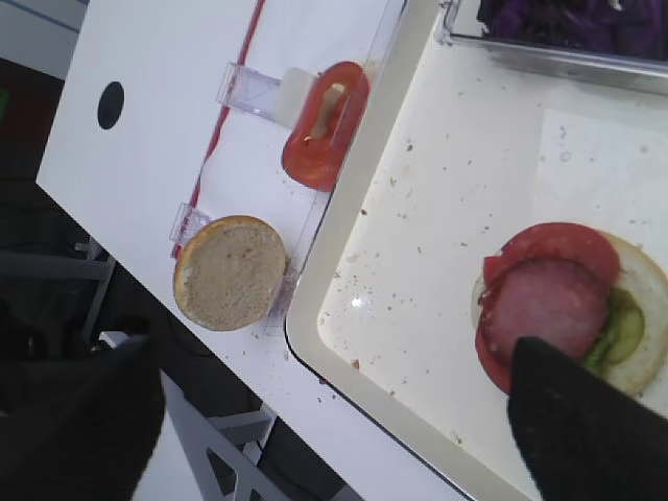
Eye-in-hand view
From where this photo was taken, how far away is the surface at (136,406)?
0.10 meters

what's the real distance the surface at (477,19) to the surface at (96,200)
0.47 meters

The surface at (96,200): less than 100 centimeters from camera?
Yes

